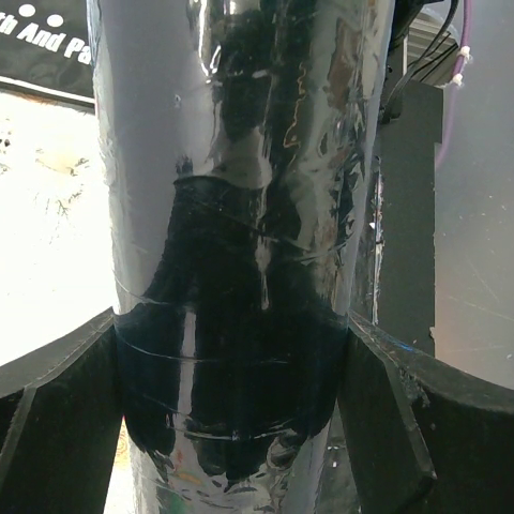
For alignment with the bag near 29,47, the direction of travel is left.
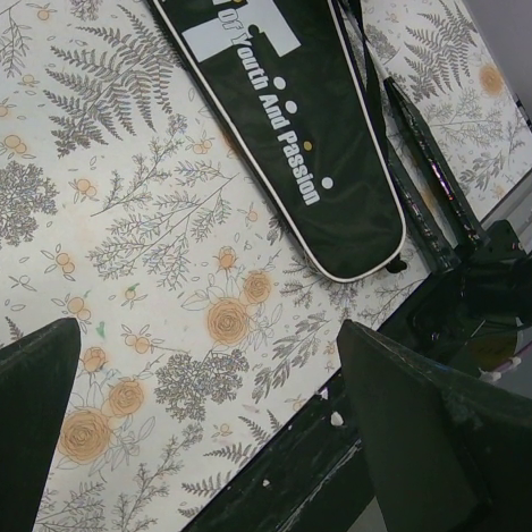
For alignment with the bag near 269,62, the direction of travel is right.
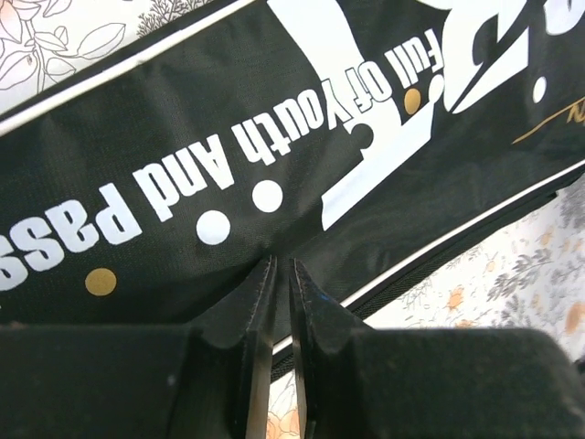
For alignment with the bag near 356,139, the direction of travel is right.
